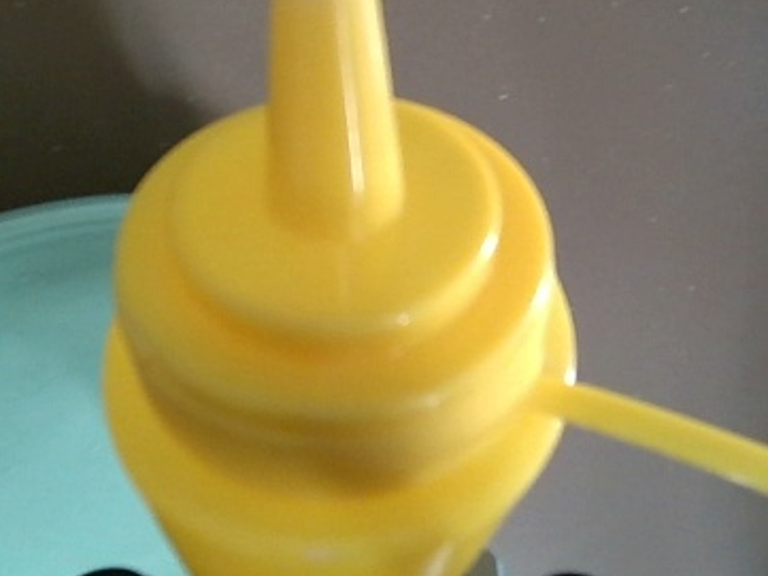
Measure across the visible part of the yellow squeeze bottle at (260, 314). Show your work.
Physical size ~ 9.0 cm
Endpoints: (107, 397), (521, 175)
Size in pixels = sqrt((521 - 107)**2 + (397 - 175)**2) = 470 px
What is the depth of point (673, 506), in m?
0.47
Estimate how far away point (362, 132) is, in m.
0.14
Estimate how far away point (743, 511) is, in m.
0.52
